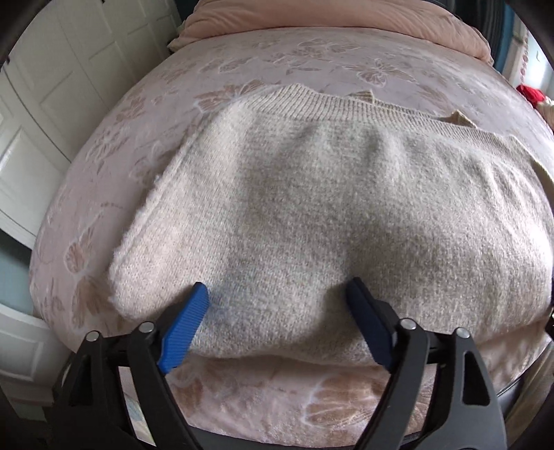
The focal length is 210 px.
I'm trying to figure out if the cream knitted sweater seen at x=311, y=207 or the pink floral bedspread seen at x=277, y=58 is closer to the camera. Which? Reply in plain English.
The cream knitted sweater is in front.
I'm trying to figure out if the spot at x=311, y=125 or the spot at x=328, y=270 is closer to the camera. Which? Reply in plain English.
The spot at x=328, y=270 is in front.
I'm trying to figure out if the spot at x=205, y=335 or the spot at x=208, y=236 is closer to the camera. Which? Reply in plain English.
The spot at x=205, y=335 is in front.
I'm trying to figure out if the spot at x=241, y=251 or the spot at x=295, y=322 is closer to the camera. Which? Reply in plain English.
The spot at x=295, y=322 is in front.
How far back from the lens is the spot at x=283, y=55, in cm? Roughly is fine. Reply in plain English.
Estimated at 35 cm.
Kindly provide the distance between the pink floral bedspread seen at x=277, y=58 and the cream knitted sweater seen at x=311, y=207. Measure in cm. Roughly is fine. Reply in plain English.
About 40 cm, straight-line.
